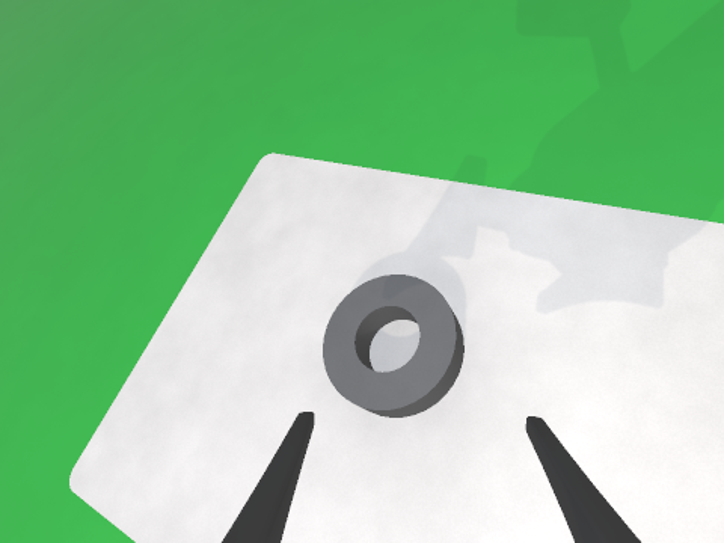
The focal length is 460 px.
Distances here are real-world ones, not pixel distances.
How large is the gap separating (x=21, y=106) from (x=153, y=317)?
1.244 ft

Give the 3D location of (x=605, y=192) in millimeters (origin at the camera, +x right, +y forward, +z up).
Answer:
(123, 221, 40)

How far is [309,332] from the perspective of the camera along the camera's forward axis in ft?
0.83

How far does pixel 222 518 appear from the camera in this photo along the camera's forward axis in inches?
8.83

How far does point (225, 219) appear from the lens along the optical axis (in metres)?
0.32

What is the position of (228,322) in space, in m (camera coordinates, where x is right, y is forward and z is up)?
(-0.078, 0.277, -0.030)

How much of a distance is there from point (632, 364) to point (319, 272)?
16.7 centimetres

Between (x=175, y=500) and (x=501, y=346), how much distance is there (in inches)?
7.09

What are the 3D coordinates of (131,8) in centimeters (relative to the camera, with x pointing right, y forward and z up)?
(-25.7, 53.6, 29.6)

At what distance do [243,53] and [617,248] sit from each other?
1.143 feet

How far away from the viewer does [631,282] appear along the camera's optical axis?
0.646 ft

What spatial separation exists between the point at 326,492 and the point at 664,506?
13.7 centimetres

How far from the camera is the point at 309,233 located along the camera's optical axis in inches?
11.18

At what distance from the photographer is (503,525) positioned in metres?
0.18

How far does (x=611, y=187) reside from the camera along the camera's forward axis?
0.724ft

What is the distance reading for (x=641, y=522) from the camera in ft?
0.52

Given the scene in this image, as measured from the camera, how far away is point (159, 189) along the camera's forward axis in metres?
0.36

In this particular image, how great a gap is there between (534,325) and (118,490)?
0.23 metres
